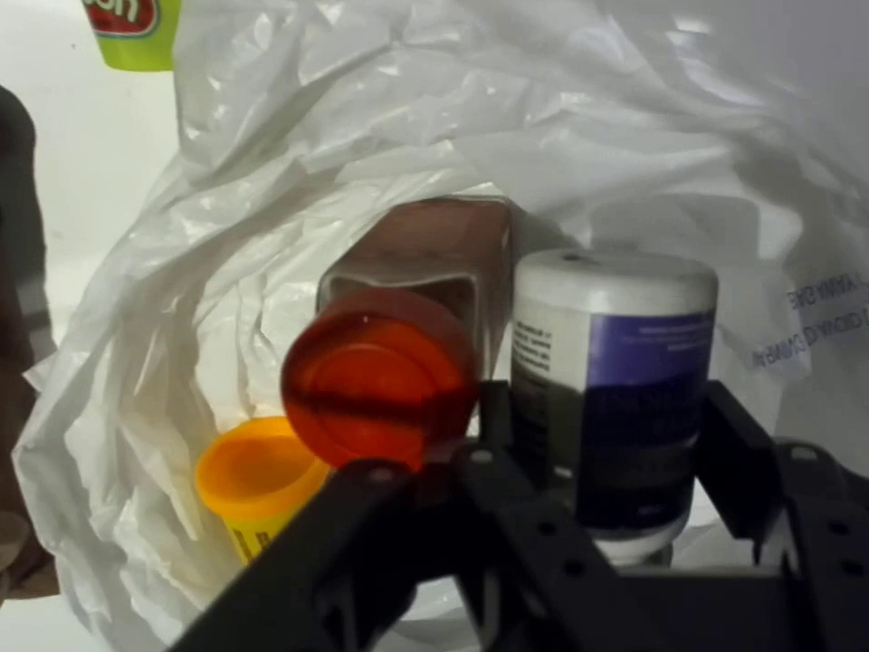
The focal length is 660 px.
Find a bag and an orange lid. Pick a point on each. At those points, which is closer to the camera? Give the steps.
Bag: pixel (367, 105), depth ≈ 17.1 cm
Orange lid: pixel (380, 390), depth ≈ 14.6 cm
Depths: 14.6 < 17.1
Closer: orange lid
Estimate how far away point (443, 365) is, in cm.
14.2
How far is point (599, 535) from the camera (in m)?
0.145
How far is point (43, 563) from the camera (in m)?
0.301
